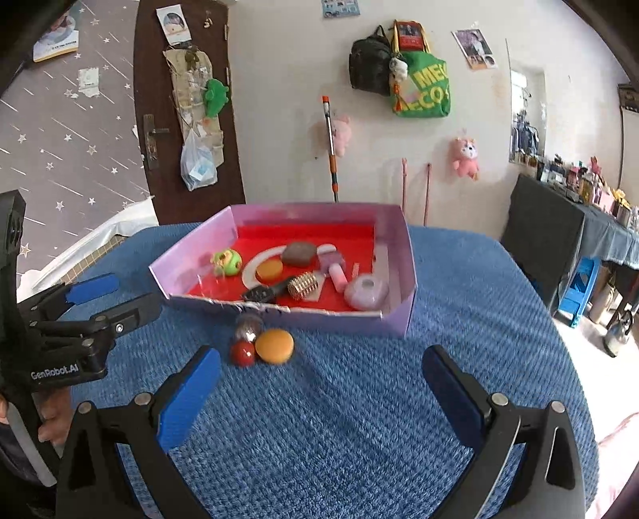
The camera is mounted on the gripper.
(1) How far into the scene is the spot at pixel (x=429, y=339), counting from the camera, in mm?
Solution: 228
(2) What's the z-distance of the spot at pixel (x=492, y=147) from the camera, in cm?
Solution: 101.9
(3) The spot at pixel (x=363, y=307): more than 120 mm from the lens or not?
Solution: yes
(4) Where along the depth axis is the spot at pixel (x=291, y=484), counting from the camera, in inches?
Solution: 5.0
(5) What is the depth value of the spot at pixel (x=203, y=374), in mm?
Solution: 89
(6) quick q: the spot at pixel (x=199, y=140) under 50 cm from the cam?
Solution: no
